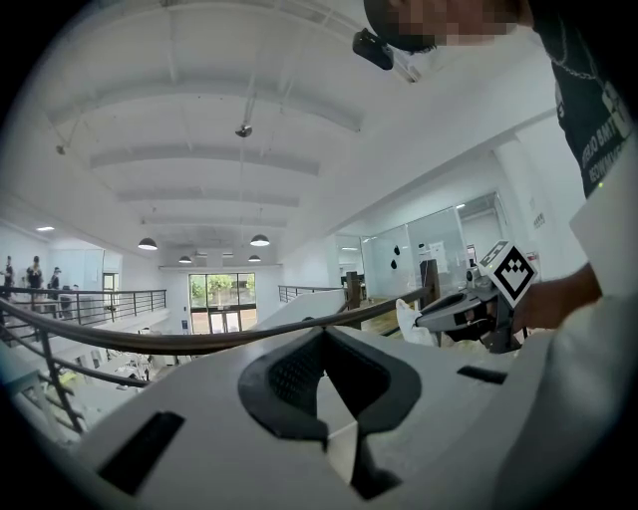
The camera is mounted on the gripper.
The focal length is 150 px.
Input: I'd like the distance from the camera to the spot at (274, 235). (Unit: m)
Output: 6.42
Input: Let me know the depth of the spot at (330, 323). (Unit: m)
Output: 0.72
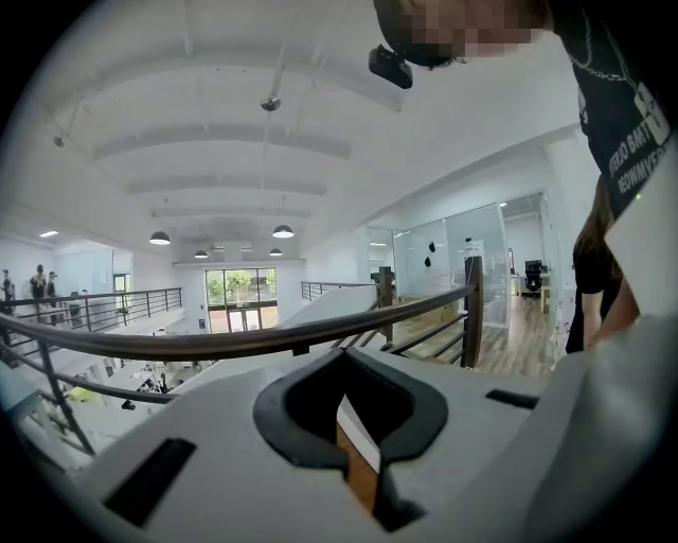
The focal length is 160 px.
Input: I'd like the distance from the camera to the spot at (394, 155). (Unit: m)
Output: 2.09
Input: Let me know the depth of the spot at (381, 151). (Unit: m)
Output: 2.31
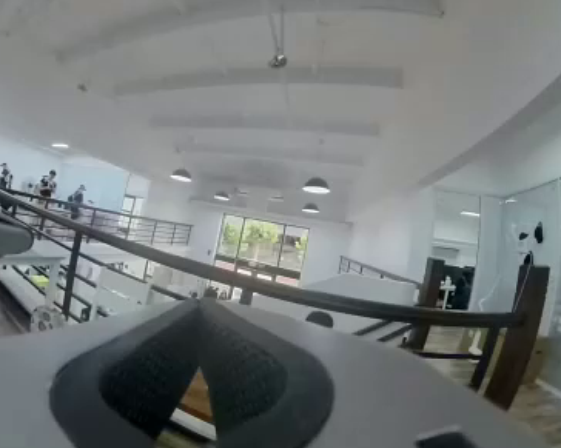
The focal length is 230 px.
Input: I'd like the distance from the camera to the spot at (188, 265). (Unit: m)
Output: 1.31
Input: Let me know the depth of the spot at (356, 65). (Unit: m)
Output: 3.17
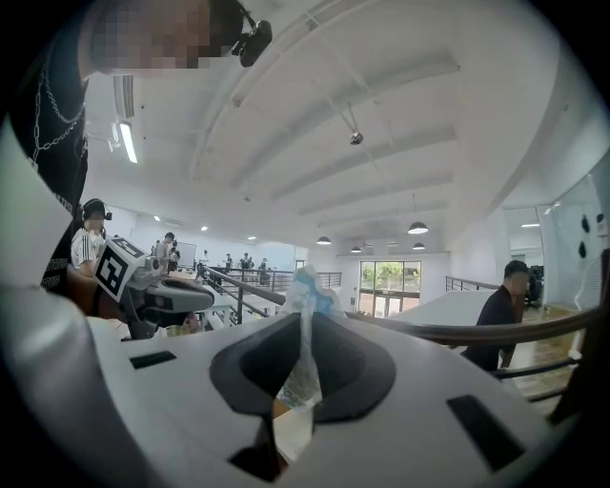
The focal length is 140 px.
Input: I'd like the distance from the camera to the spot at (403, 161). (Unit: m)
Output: 2.85
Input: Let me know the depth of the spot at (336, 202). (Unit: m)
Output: 5.21
